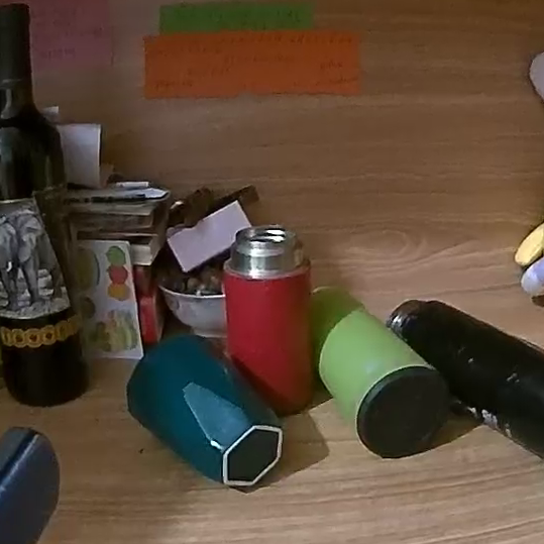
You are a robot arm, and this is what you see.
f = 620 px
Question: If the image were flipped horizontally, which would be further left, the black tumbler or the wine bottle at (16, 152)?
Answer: The black tumbler

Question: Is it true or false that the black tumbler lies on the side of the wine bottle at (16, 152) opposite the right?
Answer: False

